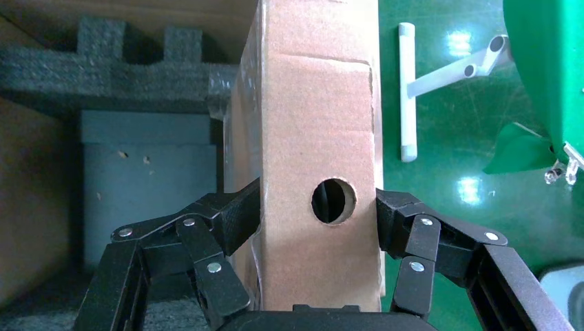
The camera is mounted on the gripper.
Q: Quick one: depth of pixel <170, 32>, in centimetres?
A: 32.9 centimetres.
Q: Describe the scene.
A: A black two-sided gripper is around a brown cardboard box with a round hole in it. To the left is an open carton with dark grey packing material and a flat dark panel inside. To the right is a shiny green surface with a white T-shaped piece and a green object at the edge.
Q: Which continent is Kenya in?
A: Africa
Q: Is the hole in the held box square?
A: No, it's round.
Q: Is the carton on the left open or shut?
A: The carton on the left is open.
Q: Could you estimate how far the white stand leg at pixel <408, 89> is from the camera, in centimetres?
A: 110.3 centimetres.
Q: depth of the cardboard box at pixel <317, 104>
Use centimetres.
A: 12.4 centimetres.
